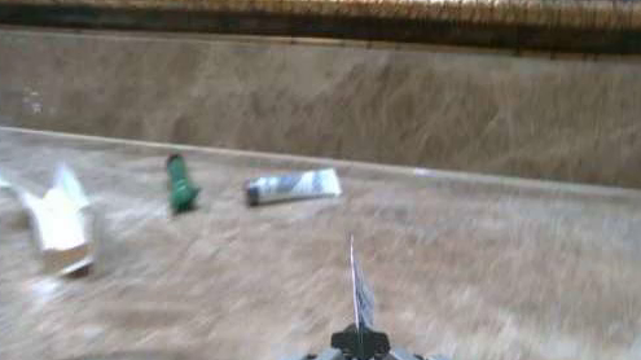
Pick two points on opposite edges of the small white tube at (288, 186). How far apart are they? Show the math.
Real size ≈ 11.5 cm
Edge pixels: (247, 192), (338, 181)
Size in pixels = sqrt((338 - 247)^2 + (192 - 181)^2) = 92 px
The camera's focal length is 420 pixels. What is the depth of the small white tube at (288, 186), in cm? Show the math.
Depth = focal length * real size / size in pixels = 420 * 11.5 / 92 = 52.5 cm
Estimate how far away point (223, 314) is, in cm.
32.7
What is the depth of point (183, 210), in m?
0.48
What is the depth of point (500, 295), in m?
0.36
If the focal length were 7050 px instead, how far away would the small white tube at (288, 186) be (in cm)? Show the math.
Depth = focal length * real size / size in pixels = 7050 * 11.5 / 92 = 881.2 cm
